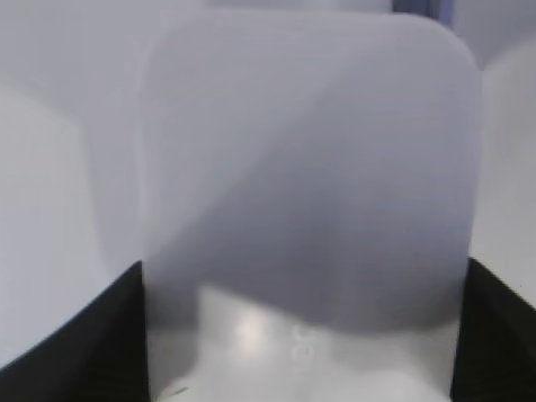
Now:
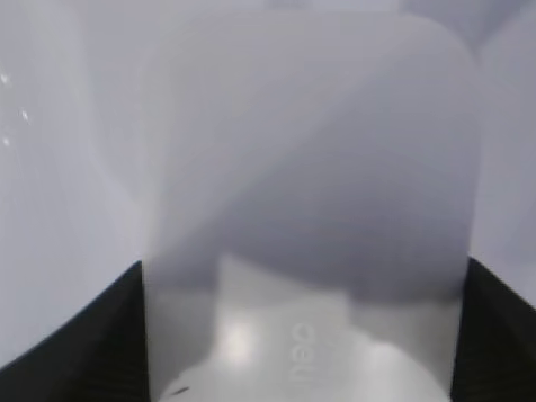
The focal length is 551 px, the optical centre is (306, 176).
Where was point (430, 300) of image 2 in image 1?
moved
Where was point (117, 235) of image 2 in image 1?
out of view
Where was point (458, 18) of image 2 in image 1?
out of view
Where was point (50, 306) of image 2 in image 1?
out of view
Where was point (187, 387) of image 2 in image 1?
moved
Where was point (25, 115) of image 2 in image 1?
out of view
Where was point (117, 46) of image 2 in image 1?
out of view
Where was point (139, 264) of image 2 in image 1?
on the gripper
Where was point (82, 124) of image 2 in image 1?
out of view
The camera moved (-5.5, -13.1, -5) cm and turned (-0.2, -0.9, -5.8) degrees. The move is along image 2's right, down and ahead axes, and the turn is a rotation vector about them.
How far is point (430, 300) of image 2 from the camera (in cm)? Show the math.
Match in image 1: it moved, so can't triangulate
Depth by eye ≈ 10.8 cm
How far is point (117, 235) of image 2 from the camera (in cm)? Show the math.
Match in image 1: out of view, so can't triangulate
Depth by eye ≈ 21.5 cm
